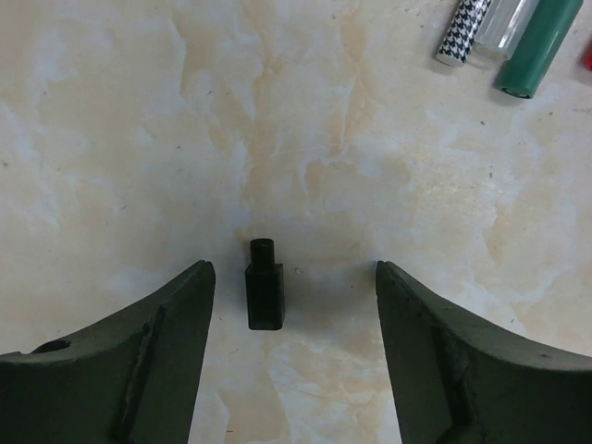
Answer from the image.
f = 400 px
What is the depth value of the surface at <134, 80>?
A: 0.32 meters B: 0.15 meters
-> B
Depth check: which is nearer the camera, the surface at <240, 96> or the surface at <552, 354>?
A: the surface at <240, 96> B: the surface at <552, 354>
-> B
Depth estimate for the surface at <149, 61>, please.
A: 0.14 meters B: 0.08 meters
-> A
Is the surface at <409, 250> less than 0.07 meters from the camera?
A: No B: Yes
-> A
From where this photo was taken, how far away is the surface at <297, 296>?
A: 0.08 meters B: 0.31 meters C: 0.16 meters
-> C
